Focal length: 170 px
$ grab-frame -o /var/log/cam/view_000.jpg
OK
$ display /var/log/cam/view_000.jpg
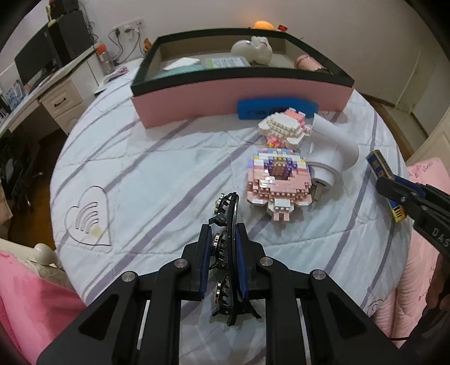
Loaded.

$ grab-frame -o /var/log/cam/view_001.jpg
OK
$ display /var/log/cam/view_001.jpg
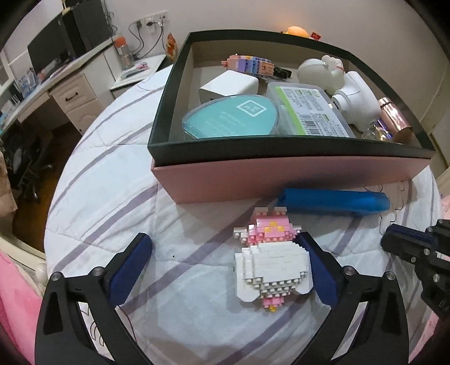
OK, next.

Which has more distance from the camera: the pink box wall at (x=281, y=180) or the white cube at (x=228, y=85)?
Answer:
The white cube.
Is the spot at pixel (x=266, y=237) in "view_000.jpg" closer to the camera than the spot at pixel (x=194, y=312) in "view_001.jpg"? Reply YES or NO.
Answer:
NO.
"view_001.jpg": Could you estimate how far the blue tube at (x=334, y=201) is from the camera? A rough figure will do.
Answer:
About 9 cm.
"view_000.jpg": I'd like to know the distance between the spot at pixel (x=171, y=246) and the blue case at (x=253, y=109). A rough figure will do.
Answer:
About 15 cm.
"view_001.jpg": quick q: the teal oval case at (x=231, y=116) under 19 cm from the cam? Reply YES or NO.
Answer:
YES.
